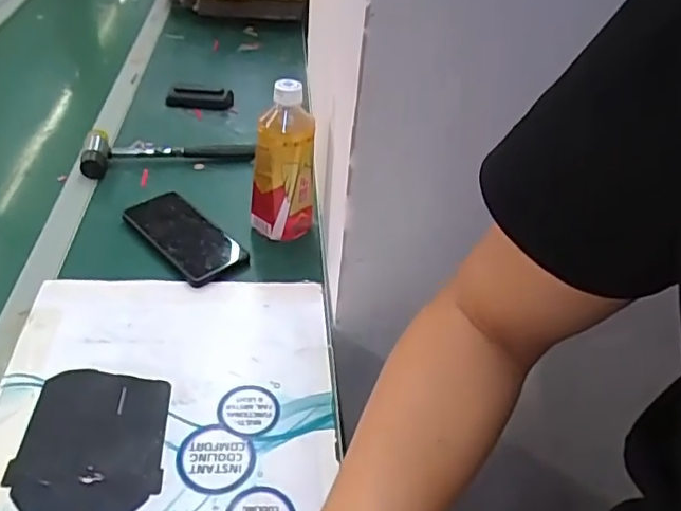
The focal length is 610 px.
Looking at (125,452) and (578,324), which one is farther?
(125,452)

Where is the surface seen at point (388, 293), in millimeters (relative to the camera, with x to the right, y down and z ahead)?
(47, 37, 615)

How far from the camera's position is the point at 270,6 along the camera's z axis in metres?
1.239

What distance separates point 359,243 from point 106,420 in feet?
0.901

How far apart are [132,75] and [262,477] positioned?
0.780 meters

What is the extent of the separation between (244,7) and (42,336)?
0.874 metres

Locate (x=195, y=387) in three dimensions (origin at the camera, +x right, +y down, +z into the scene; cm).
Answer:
(-13.3, 12.1, 55.4)

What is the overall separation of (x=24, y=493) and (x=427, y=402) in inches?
13.10

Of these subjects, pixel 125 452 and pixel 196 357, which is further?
pixel 196 357

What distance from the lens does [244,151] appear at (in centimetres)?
86.4

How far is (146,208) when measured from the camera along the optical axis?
2.399ft

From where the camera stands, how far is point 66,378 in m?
0.554

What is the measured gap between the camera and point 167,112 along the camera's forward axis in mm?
929

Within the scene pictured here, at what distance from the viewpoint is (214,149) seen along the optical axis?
0.858 metres

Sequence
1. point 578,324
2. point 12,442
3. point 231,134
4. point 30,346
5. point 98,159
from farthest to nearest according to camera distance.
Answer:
point 231,134 > point 98,159 > point 30,346 > point 12,442 > point 578,324

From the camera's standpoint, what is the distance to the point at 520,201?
33.0 centimetres

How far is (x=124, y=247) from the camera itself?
2.322 ft

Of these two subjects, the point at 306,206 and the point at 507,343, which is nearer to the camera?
the point at 507,343

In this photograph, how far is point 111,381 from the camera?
1.828ft

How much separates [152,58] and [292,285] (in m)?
0.703

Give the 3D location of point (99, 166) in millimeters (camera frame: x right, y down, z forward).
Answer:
(-326, -120, 805)

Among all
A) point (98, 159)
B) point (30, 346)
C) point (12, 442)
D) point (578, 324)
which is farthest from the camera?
point (98, 159)

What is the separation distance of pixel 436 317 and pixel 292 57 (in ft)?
3.149
